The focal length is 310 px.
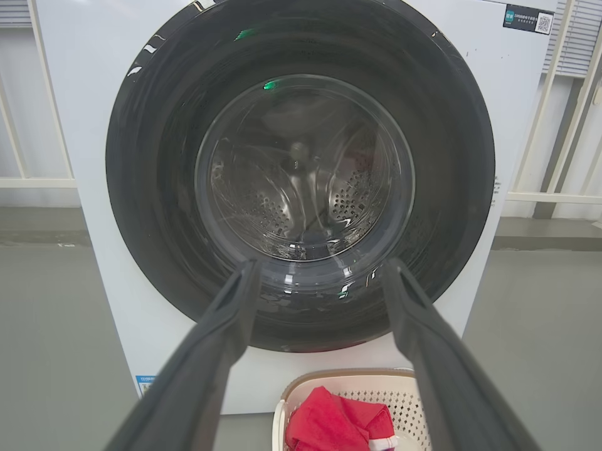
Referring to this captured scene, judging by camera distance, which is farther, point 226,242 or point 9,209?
point 9,209

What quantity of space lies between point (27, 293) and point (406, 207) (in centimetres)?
105.0

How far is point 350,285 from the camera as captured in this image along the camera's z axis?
0.468 meters

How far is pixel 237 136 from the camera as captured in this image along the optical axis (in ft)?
1.334

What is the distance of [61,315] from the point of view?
82.2 cm

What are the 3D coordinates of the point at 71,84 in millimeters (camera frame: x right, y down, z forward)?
(-268, -166, 360)

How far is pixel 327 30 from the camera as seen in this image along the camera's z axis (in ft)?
1.024

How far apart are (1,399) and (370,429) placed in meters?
0.712

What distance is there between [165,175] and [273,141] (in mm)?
144

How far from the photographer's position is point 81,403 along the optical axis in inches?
24.26

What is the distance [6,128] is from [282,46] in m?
1.179

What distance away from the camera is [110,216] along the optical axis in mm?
431

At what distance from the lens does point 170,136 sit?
369 millimetres

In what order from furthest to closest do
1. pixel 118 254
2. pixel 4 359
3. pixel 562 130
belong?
pixel 562 130 → pixel 4 359 → pixel 118 254

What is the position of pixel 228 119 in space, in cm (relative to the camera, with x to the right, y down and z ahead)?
(-9.0, -13.3, 38.6)

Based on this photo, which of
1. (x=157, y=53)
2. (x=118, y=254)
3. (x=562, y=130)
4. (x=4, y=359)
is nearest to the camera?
(x=157, y=53)

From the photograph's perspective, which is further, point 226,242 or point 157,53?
point 226,242

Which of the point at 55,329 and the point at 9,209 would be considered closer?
the point at 55,329

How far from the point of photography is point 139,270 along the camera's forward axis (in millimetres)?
470

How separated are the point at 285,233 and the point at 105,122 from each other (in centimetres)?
27.7

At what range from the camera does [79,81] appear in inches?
14.15

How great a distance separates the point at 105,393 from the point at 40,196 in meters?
0.887

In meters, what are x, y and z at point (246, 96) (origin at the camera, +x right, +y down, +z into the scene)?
(-0.065, -0.155, 0.367)
